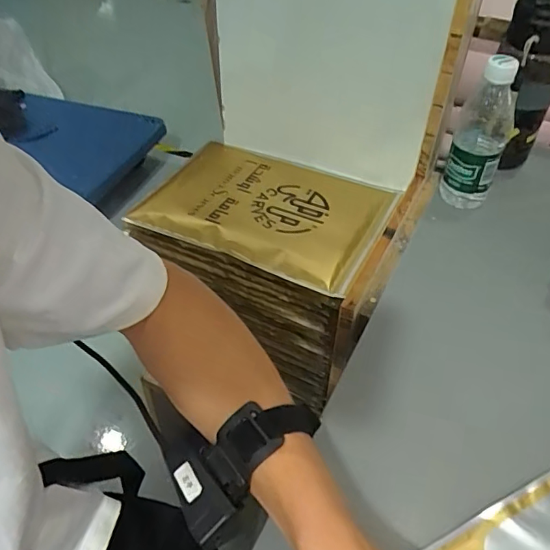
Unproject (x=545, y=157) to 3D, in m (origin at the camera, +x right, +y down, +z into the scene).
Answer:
(0.371, -0.161, 0.693)

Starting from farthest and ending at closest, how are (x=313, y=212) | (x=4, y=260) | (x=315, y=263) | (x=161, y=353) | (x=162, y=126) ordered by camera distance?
1. (x=162, y=126)
2. (x=313, y=212)
3. (x=315, y=263)
4. (x=161, y=353)
5. (x=4, y=260)

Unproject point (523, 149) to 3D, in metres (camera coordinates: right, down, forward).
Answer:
(0.342, -0.173, 0.696)

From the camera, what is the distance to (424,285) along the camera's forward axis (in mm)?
574

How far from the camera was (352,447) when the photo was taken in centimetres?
41.7

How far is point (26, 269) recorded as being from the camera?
0.289 metres

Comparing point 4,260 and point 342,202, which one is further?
point 342,202

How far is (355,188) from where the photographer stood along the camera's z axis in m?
0.775

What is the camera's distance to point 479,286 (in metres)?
0.560

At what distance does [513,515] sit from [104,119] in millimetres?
1827

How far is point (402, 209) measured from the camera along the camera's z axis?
631 mm

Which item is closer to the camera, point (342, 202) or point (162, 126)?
point (342, 202)

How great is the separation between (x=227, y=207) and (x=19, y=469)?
46.6 cm

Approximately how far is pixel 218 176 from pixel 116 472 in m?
0.442

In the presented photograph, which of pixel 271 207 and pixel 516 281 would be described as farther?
pixel 271 207

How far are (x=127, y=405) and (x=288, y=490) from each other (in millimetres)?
838

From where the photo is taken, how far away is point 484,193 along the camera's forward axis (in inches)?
24.25

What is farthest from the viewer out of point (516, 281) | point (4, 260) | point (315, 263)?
point (315, 263)

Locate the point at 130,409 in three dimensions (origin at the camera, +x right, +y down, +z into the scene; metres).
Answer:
(-0.305, 0.283, 1.064)

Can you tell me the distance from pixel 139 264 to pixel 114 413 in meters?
0.817

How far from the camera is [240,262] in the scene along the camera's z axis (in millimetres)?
672

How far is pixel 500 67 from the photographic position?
1.711ft

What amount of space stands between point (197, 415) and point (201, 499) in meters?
0.056
